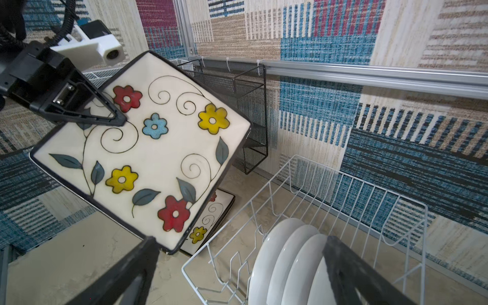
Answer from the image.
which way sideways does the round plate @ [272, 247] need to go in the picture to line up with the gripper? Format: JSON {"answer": "left"}
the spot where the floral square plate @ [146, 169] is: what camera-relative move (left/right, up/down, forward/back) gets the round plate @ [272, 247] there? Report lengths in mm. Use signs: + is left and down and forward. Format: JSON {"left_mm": 184, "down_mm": -119, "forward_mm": -32}
